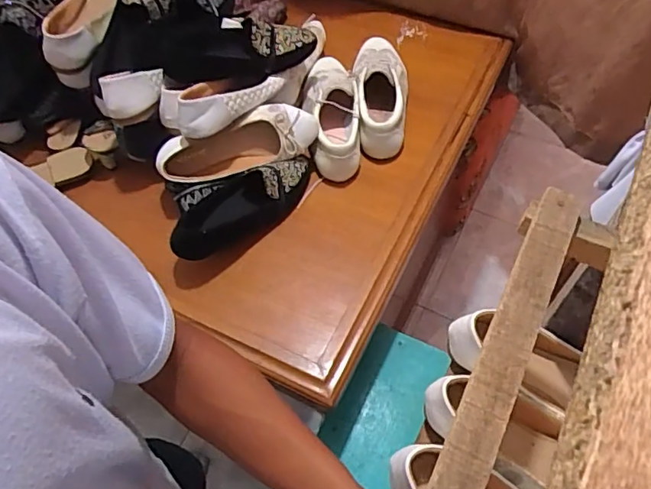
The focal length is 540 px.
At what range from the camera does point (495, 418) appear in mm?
339

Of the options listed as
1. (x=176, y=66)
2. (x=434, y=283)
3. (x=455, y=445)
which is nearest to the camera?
(x=455, y=445)

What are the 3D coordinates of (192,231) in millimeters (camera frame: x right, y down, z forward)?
(-168, -17, 683)

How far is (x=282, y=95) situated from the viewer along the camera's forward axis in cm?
85.2

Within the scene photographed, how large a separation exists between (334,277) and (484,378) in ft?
1.324

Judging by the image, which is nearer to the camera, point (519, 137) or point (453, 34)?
point (453, 34)

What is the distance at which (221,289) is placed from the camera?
2.453 feet

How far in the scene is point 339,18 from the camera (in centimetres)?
110.7

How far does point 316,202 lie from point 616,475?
75.1cm

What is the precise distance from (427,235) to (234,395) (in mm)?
1216

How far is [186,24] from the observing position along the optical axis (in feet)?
2.696

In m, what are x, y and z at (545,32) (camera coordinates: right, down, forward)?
(0.389, -0.374, 0.950)

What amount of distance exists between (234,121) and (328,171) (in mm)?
163

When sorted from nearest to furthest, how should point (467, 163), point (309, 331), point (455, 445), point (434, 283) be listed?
1. point (455, 445)
2. point (309, 331)
3. point (467, 163)
4. point (434, 283)

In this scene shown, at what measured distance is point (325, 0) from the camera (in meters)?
1.115

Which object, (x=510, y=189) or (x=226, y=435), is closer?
(x=226, y=435)

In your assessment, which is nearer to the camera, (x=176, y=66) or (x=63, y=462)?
(x=63, y=462)

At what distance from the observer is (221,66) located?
0.774 meters

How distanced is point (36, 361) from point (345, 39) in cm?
97.4

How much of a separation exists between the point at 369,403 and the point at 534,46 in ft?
2.305

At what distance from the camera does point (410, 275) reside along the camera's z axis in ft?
5.224

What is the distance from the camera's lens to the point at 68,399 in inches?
12.09

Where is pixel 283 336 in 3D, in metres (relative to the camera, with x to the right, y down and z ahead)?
(-0.055, 0.119, 0.694)
